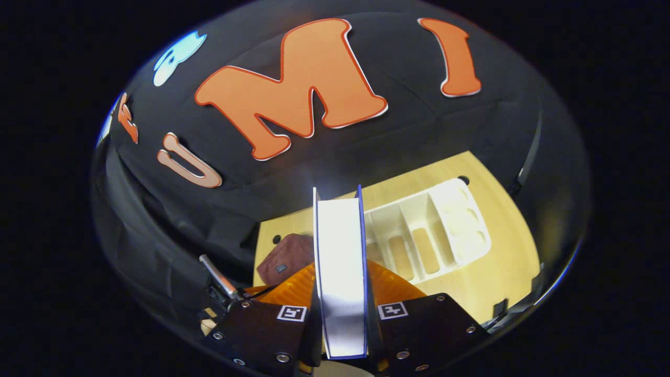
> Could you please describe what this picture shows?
A gripper with orange fingers holds a blue-covered book above a light wooden table with a white compartmented container on it, while large orange letters are attached to black fabric behind.
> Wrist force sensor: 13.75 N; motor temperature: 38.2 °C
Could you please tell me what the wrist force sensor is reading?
The wrist force sensor is reading 13.75 N.
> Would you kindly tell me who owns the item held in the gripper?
The photo can't tell me that
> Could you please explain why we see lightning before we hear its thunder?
Light travels through air much faster than sound does.
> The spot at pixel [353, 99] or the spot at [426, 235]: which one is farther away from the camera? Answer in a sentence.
The spot at [426, 235] is further.
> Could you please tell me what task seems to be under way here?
Gripping and moving a book
